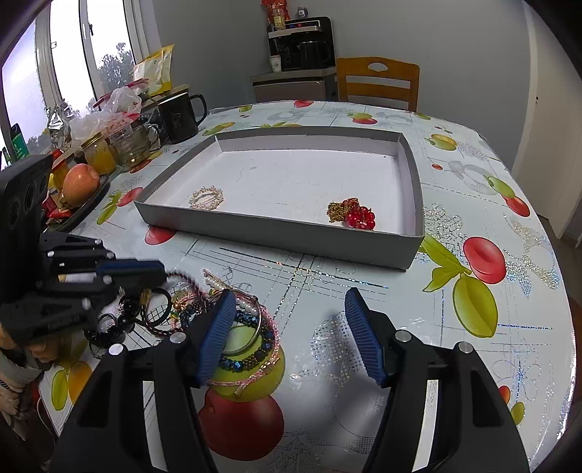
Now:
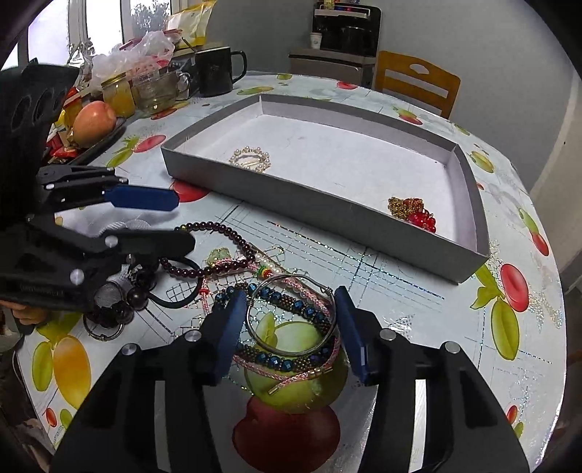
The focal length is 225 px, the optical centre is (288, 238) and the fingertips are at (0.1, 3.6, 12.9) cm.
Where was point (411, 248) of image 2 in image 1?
[344, 247]
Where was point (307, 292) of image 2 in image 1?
[247, 300]
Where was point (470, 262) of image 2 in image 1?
[407, 246]
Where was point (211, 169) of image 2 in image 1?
[175, 213]
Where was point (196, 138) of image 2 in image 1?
[163, 187]
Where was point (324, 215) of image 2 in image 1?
[265, 235]
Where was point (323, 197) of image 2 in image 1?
[262, 220]
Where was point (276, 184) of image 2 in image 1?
[225, 217]
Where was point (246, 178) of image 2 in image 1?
[202, 217]
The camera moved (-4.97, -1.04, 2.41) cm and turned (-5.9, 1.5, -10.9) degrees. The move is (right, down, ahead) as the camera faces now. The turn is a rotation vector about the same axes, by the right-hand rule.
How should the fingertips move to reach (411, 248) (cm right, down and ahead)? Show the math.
Match in image 1: (344, 247)
Lens distortion: too large to triangulate
Depth by eye ~ 13.2 cm
Right of the camera ~ 8.1 cm
Down from the camera ~ 0.7 cm
From the fingertips = (right, down, depth) - fingertips = (8.1, 0.7, 13.2) - (0.1, 3.6, 12.9) = (8.0, -2.9, 0.3) cm
Between the fingers? no
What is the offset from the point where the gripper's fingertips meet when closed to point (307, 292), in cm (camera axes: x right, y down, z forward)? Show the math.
Match in image 1: (247, 300)
Lens distortion: small
With the camera's turn undone = (247, 300) rotated by (5.9, -1.5, 10.9) degrees = (233, 267)
Parallax in x = 233 - 307 = -74 px
Pixels from centre = 233 - 288 = -55 px
Depth = (focal length * move right - pixels from centre * move ahead) / parallax = (225 * (-4.97) - (-55) * 2.41) / (-74) = (-1118.25 - (-132.55)) / (-74) = -985.7 / (-74) = 13.3 cm
Right of the camera = (x - centre x) * depth / focal length = (307 - 288) * 13.3 / 225 = 1.1 cm
Down from the camera = (y - centre y) * depth / focal length = (292 - 238) * 13.3 / 225 = 3.2 cm
From the fingertips = (right, down, depth) - fingertips = (1.1, 3.2, 13.3) - (0.1, 3.6, 12.9) = (1.0, -0.4, 0.4) cm
Between the fingers? yes
